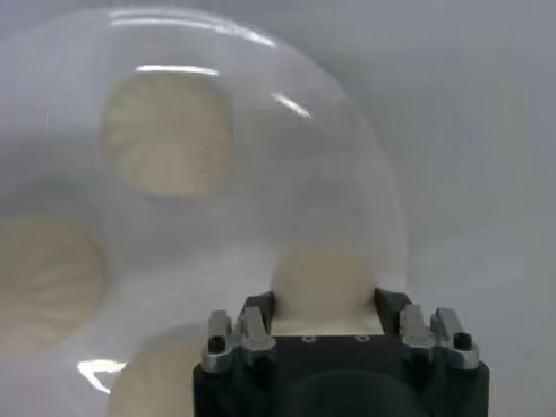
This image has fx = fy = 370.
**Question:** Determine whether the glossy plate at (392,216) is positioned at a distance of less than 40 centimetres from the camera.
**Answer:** Yes.

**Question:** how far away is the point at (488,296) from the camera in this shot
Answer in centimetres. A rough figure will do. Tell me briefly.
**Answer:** 29 centimetres from the camera.

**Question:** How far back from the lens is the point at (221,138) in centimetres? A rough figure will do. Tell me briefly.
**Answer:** 26 centimetres.

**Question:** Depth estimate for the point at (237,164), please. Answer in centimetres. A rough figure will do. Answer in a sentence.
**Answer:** It's roughly 26 centimetres from the lens.

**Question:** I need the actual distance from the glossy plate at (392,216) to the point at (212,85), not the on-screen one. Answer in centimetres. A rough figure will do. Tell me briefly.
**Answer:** Straight line: 16 centimetres.

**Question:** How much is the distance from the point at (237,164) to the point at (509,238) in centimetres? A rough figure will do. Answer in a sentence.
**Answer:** That's roughly 23 centimetres.

